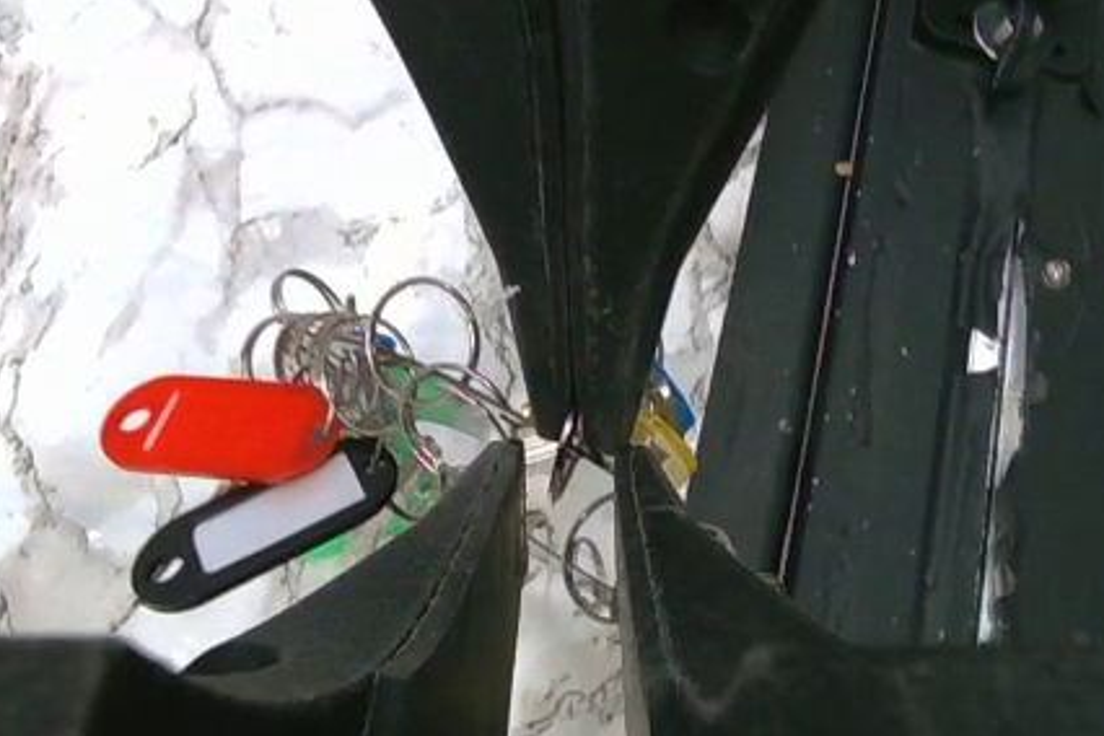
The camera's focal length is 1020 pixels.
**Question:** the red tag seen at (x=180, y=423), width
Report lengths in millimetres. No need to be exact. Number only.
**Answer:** 19

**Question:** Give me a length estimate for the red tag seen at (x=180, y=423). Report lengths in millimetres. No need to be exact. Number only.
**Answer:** 46

